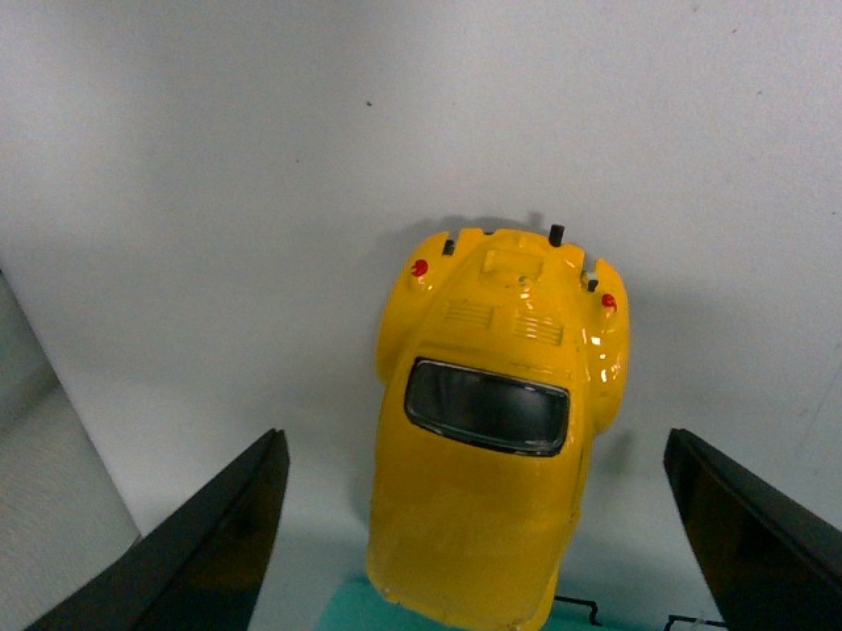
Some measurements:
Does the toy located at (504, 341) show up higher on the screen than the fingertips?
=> yes
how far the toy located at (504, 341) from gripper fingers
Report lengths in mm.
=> 26
